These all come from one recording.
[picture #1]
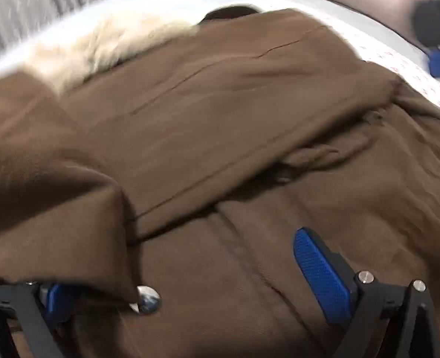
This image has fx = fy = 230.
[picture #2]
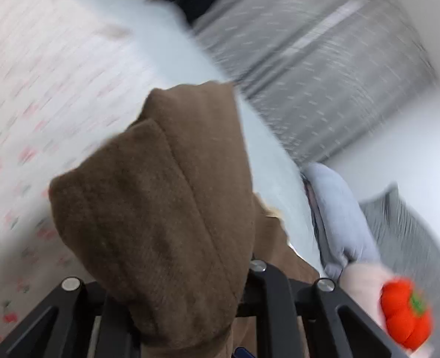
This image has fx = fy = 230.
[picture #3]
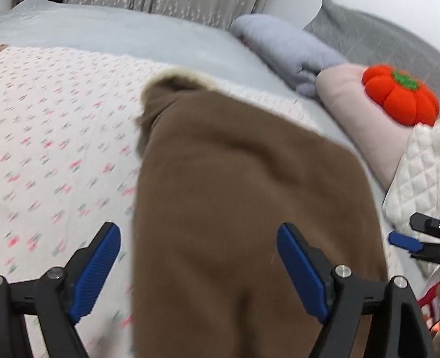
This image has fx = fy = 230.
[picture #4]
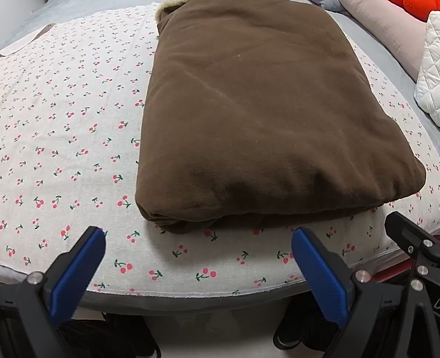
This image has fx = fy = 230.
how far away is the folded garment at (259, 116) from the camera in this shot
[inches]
7 in
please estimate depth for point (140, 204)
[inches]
6 in
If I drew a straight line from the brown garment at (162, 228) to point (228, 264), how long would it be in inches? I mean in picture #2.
1 in
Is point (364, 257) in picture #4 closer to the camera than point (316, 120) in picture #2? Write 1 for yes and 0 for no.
1
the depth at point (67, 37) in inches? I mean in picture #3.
19 in
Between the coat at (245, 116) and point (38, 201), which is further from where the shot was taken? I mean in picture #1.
The coat at (245, 116)
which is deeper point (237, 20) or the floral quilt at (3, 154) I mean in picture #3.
Point (237, 20)
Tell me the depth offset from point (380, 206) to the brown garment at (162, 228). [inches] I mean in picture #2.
-56 in
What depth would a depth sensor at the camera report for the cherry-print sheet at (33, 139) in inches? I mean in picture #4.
10 in
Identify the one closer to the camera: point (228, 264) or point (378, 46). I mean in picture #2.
Point (228, 264)
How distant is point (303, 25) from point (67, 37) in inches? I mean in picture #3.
74 in
